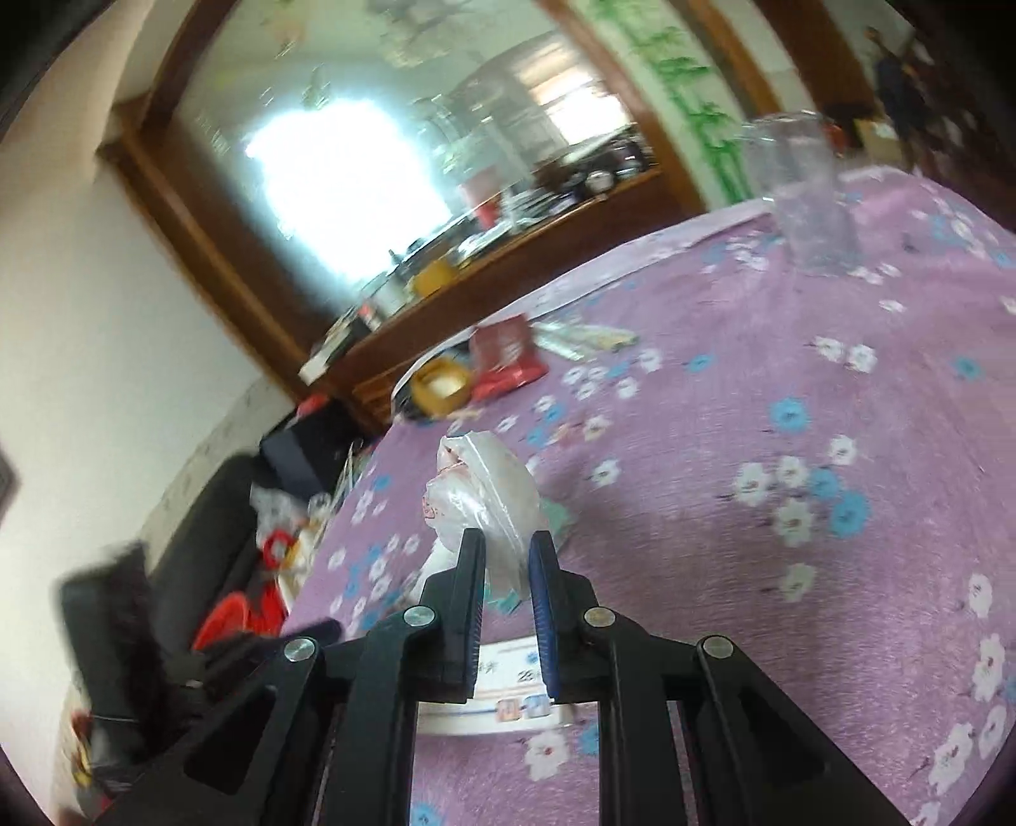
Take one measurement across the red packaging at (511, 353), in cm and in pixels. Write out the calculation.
Actual size ≈ 7.8 cm
Edges: (473, 365), (535, 347)
Size in pixels = √((535 - 473)² + (365 - 347)²) = 65 px
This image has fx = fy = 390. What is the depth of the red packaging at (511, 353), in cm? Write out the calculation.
Distance from the camera = focal length × actual size / size in pixels = 390 × 7.8 / 65 = 46.8 cm
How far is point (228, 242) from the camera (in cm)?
100.3
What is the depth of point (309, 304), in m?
1.25
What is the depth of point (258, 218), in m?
1.07
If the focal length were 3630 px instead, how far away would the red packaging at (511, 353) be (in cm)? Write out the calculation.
Distance from the camera = focal length × actual size / size in pixels = 3630 × 7.8 / 65 = 435.6 cm
